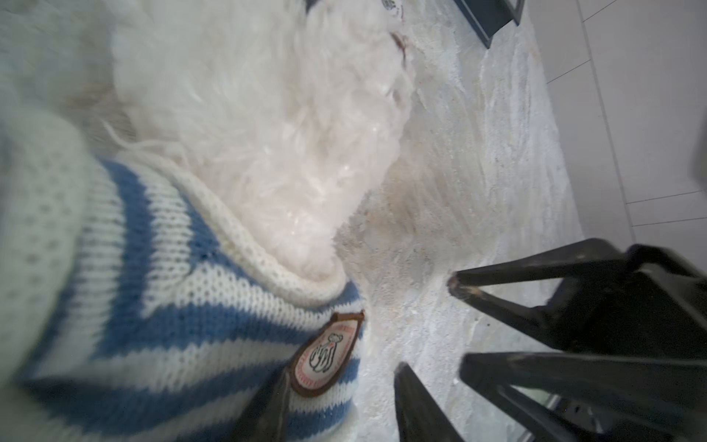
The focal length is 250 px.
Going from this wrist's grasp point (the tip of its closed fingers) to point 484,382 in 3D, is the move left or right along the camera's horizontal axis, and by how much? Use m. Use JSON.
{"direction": "right", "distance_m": 0.063}

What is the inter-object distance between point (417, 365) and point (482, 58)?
0.36 meters

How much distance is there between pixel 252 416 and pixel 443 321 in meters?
0.21

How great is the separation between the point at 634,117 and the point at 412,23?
0.42m

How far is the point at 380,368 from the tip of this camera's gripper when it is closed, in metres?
0.12

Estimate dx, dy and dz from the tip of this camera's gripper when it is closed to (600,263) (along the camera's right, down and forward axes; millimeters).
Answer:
(130, -38, 29)

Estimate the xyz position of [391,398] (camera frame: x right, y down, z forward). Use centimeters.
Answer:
(4.0, 12.1, 19.5)

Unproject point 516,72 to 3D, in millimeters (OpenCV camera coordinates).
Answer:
(266, -230, 374)

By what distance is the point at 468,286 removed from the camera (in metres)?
0.14

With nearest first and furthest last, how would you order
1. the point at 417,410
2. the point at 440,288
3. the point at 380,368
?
1. the point at 417,410
2. the point at 380,368
3. the point at 440,288

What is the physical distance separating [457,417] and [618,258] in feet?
0.61

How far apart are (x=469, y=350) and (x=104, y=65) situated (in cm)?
34.0

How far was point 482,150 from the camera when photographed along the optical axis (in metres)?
0.30

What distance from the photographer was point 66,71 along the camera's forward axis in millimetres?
124

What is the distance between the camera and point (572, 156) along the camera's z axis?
466mm

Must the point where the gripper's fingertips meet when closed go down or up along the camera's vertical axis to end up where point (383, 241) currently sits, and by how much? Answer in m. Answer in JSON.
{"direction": "up", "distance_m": 0.045}

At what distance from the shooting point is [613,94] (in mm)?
410

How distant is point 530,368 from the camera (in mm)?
95

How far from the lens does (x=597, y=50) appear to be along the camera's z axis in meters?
0.41

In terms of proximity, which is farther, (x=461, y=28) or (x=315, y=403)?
(x=461, y=28)

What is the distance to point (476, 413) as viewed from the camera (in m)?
0.24

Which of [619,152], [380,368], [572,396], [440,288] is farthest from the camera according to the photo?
[619,152]

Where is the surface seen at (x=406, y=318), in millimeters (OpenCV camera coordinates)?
(57, 67, 213)

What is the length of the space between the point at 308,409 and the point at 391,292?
12.7 cm

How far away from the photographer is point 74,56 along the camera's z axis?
126 mm

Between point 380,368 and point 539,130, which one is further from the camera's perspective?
point 539,130
